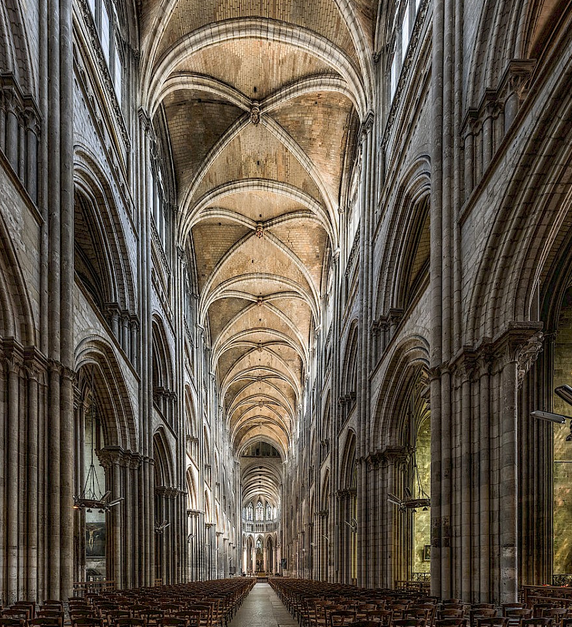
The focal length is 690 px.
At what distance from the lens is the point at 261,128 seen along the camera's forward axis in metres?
32.9

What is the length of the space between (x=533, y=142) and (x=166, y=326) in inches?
829

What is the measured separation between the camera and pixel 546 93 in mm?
10003

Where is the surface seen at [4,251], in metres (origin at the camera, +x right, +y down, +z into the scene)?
(-4.78, -1.06, 11.58)

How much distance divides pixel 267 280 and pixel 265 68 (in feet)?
59.4

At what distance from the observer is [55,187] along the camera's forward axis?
14214mm

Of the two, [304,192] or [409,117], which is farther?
[304,192]

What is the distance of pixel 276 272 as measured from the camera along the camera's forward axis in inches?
1778

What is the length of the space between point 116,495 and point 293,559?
160 ft

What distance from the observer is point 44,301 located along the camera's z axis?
526 inches

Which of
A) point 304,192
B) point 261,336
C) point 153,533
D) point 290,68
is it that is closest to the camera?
point 153,533

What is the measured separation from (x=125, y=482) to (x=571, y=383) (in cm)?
1450

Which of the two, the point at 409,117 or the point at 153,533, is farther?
the point at 153,533

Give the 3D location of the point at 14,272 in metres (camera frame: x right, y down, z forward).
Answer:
(-4.75, -0.71, 11.93)

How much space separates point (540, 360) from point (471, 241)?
7.43 meters

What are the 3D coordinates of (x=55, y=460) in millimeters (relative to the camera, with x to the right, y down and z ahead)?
(-4476, 2866, 13097)

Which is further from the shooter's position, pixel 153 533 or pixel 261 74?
pixel 261 74

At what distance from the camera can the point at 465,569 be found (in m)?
12.4

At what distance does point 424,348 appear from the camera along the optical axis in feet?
56.6

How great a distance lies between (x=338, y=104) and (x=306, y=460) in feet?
94.7

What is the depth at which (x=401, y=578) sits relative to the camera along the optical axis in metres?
21.0

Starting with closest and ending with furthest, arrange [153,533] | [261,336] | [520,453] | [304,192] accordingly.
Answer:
[520,453]
[153,533]
[304,192]
[261,336]

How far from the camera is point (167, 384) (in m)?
30.8
